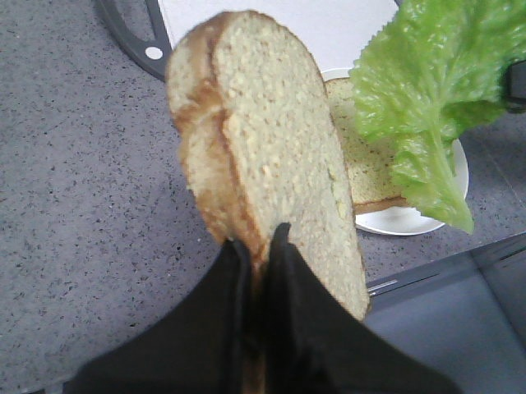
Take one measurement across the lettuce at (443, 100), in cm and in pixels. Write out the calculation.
Actual size ≈ 10.6 cm
Edges: (350, 72), (497, 117)
Size in the image = sqrt((497 - 350)^2 + (117 - 72)^2) = 154 px
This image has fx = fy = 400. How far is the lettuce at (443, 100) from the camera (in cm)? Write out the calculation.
Depth = focal length * actual size / size in the image = 400 * 10.6 / 154 = 27.5 cm
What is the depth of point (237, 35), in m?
0.13
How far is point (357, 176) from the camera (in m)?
0.34
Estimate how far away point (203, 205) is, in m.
0.12
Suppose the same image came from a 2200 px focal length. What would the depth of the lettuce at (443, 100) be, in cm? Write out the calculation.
Depth = focal length * actual size / size in the image = 2200 * 10.6 / 154 = 151.4 cm
